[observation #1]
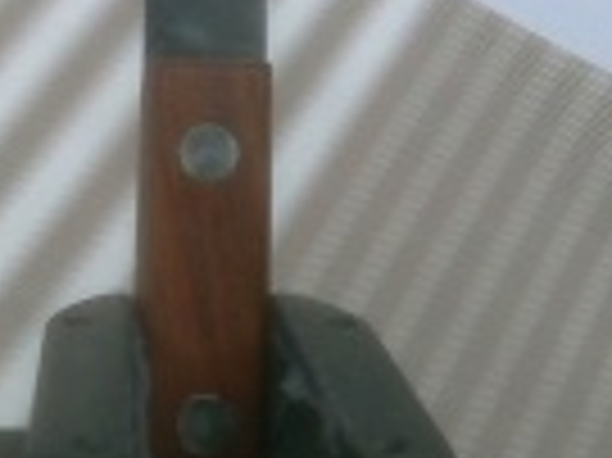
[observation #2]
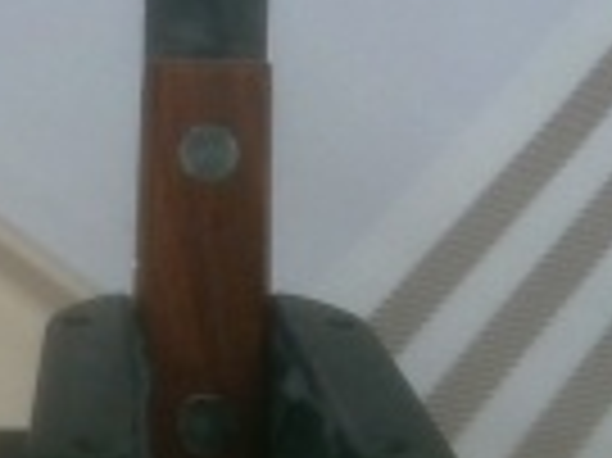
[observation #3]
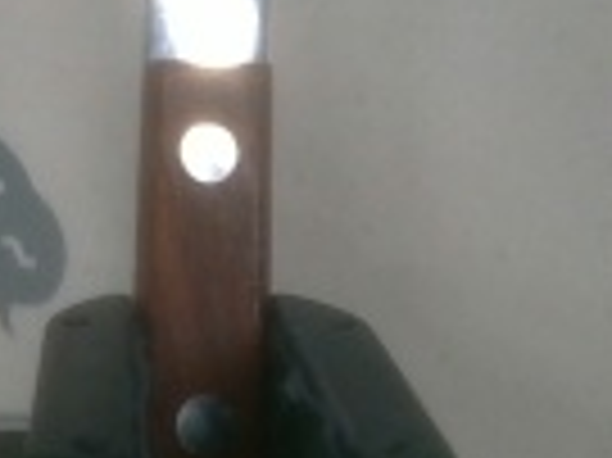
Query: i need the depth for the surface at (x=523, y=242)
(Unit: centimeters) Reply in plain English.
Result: The camera is 13.2 centimetres from the surface at (x=523, y=242).
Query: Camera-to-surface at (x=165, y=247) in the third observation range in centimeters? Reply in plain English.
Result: Approximately 9.0 centimetres.
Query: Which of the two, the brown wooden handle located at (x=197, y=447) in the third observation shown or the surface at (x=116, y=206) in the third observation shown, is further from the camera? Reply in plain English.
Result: The surface at (x=116, y=206) in the third observation shown, it's more distant.
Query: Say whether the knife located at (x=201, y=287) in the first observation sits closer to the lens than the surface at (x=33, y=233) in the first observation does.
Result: Yes.
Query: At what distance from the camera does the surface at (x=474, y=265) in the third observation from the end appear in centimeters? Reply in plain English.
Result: 25.9 centimetres.
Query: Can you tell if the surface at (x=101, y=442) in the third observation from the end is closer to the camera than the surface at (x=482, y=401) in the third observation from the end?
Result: Yes.
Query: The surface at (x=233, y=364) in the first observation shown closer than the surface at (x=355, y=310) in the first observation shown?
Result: Yes.
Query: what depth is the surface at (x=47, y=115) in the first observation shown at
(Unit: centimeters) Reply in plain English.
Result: Close to 23.3 centimetres.
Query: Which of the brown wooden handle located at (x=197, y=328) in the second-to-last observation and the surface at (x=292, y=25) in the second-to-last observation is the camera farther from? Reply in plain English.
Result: the surface at (x=292, y=25) in the second-to-last observation
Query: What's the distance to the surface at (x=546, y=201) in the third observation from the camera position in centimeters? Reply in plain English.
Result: 13.3 centimetres, roughly.
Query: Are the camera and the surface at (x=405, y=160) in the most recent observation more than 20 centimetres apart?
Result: No.
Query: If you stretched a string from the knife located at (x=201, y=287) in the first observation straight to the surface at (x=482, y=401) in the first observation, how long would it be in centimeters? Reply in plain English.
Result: Looks like 17.0 centimetres.
